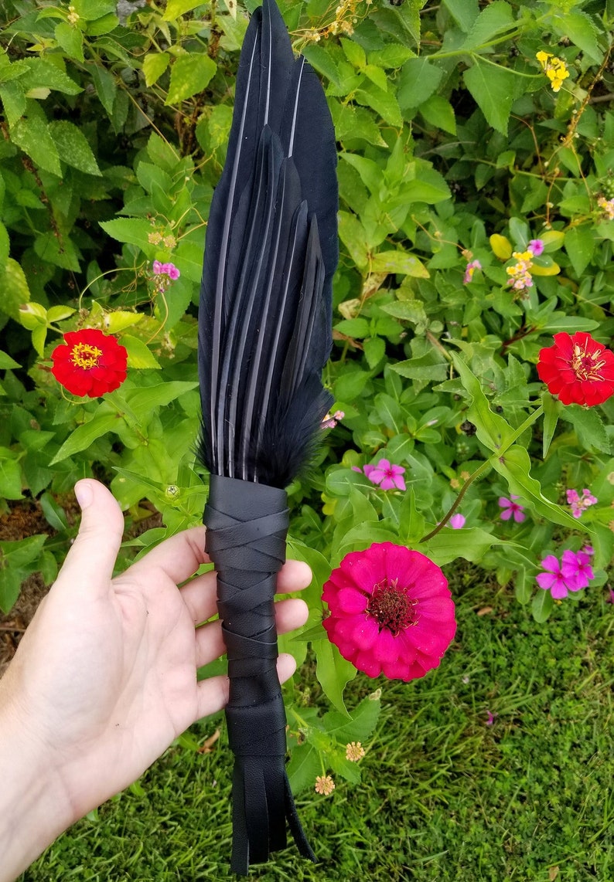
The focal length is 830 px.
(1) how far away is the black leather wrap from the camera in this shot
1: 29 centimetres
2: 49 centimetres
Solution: 2
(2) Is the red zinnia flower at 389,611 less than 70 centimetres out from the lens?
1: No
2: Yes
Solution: 2
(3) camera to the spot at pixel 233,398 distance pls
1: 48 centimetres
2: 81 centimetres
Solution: 1
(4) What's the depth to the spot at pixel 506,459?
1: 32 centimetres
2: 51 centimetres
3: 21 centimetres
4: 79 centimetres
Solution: 2
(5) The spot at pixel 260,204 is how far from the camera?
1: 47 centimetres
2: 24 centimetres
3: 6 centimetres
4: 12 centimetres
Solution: 1
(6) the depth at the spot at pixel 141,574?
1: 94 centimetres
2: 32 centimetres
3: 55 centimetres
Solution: 3
